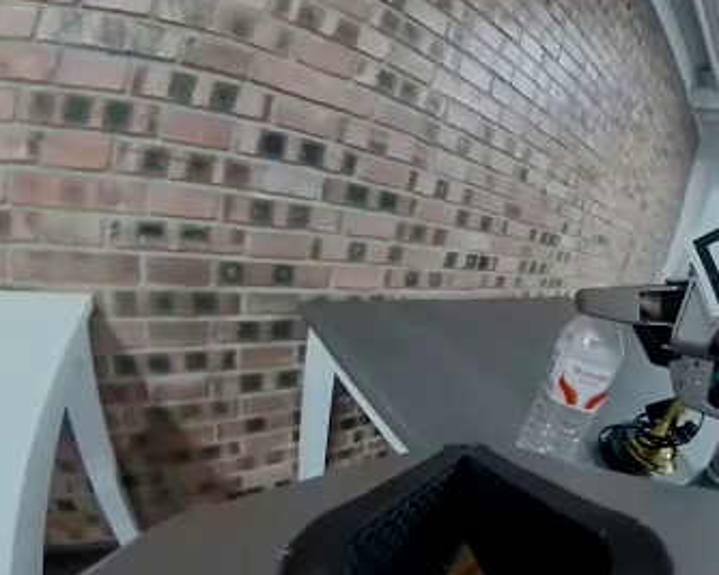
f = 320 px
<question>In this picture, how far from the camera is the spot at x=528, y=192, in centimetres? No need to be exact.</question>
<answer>90</answer>
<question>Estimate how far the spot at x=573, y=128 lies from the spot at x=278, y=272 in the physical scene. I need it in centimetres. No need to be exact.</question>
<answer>107</answer>
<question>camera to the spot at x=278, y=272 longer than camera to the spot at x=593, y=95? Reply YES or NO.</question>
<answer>NO.</answer>
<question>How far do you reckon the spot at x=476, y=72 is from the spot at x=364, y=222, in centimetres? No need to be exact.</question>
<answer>47</answer>
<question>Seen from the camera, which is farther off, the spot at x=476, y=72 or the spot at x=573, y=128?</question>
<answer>spot at x=573, y=128</answer>
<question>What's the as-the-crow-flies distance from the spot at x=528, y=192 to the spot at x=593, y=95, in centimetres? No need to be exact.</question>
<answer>53</answer>
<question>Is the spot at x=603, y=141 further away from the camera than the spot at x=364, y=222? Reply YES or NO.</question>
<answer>YES.</answer>
